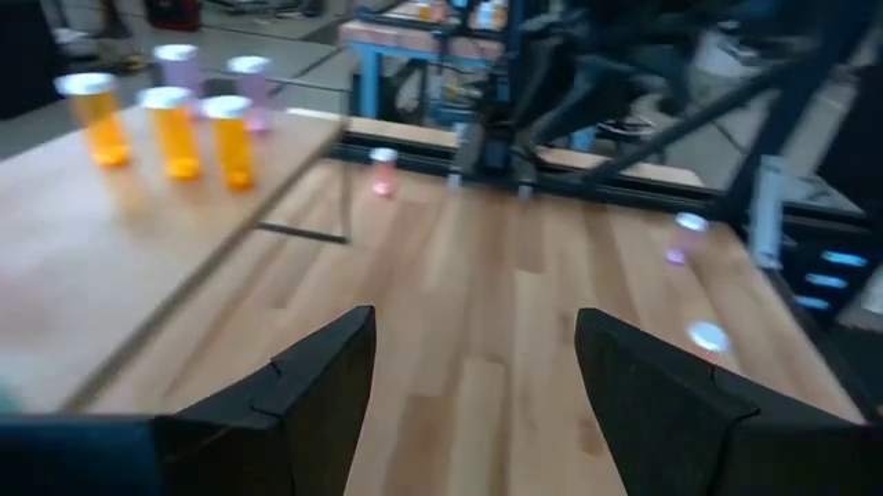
What's the along-axis gap between the gripper tips and the pink bottle at x=250, y=66?
approx. 30.8 centimetres
To aim the TCP right at the pink bottle at x=250, y=66, is that up or down in the image?
up
Should the TCP slide left or right to align with the pink bottle at x=250, y=66?
left
